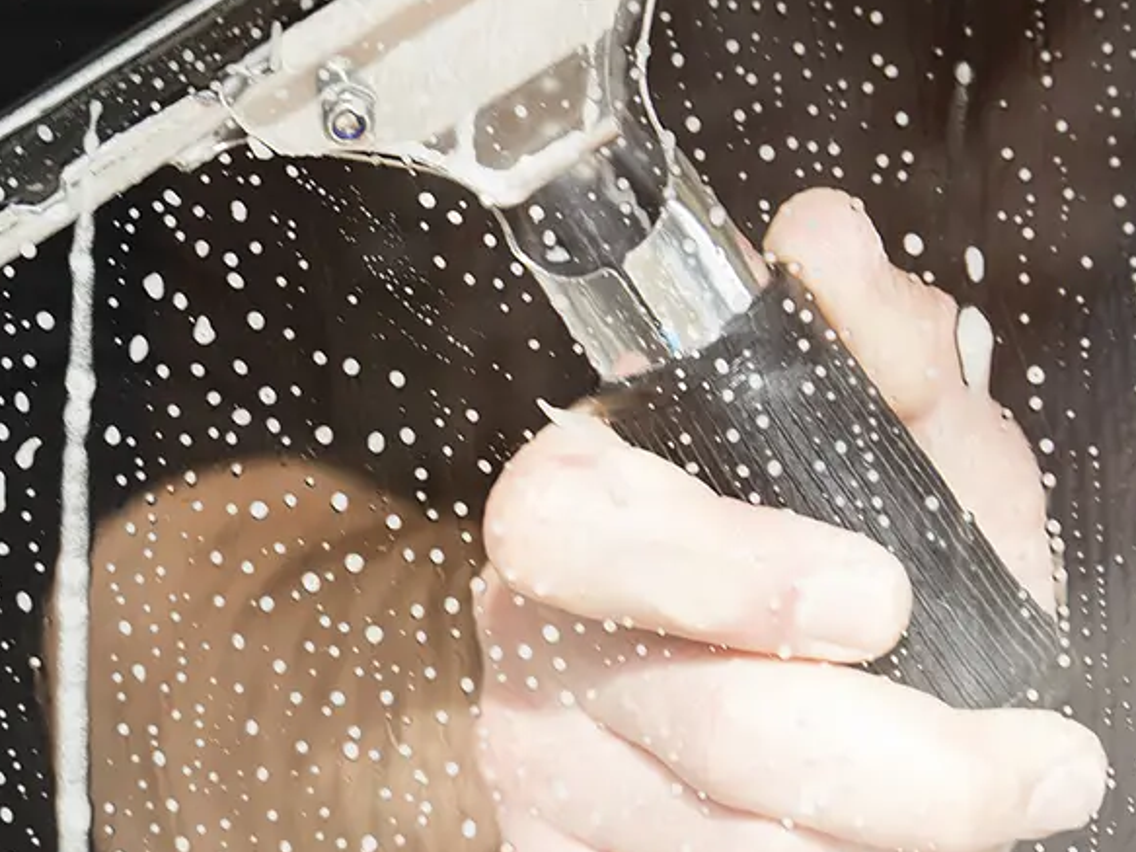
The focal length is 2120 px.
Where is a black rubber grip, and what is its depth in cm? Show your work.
Position in the image: (846, 480)
Edge pixels: (700, 353), (1059, 697)
Size in the image = √((1059 - 700)² + (697 - 353)²) = 497 px
Physical size ≈ 7.2 cm
Distance from the camera = focal length × physical size / size in the image = 2120 × 7.2 / 497 = 30.7 cm
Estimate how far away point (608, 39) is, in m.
0.31
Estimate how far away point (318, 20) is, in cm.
30.8
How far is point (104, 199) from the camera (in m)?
0.32
